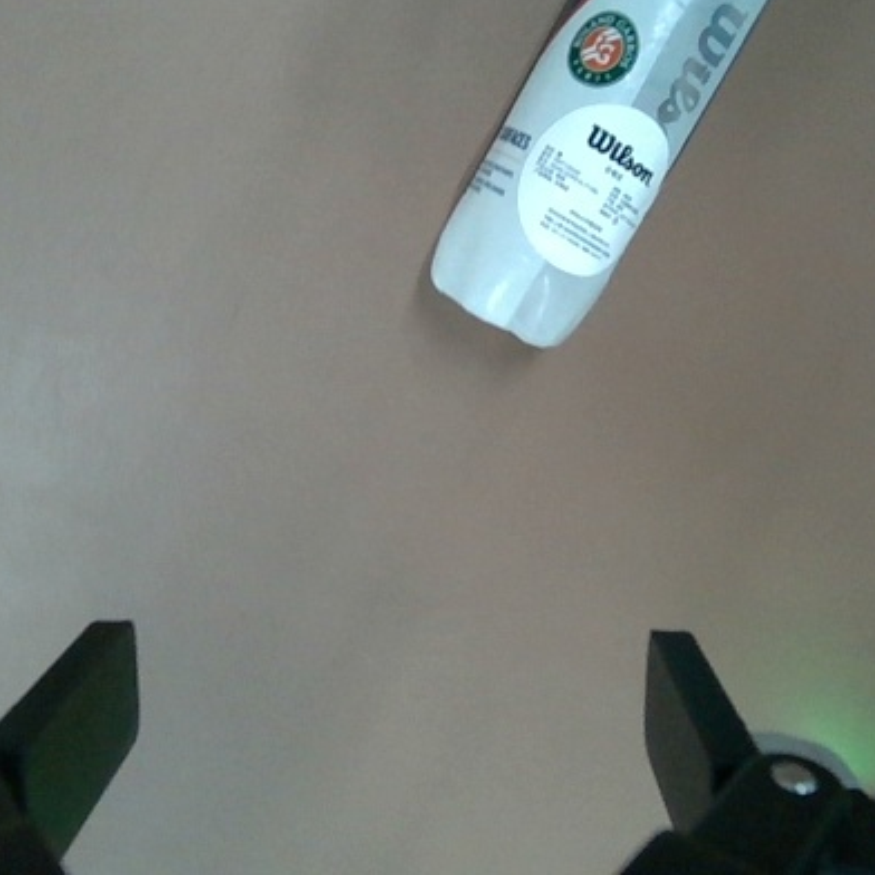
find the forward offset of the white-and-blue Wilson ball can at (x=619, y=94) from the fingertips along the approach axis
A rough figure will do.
The remaining forward travel before the fingers are even with the white-and-blue Wilson ball can at (x=619, y=94) is 188 millimetres.
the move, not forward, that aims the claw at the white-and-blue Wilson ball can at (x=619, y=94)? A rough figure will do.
The horizontal and vertical correction to target the white-and-blue Wilson ball can at (x=619, y=94) is 78 millimetres to the right and 146 millimetres up.
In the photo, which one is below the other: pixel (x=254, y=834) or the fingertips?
In the photo, pixel (x=254, y=834) is below the fingertips.
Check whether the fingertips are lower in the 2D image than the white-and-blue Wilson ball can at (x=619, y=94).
Yes.
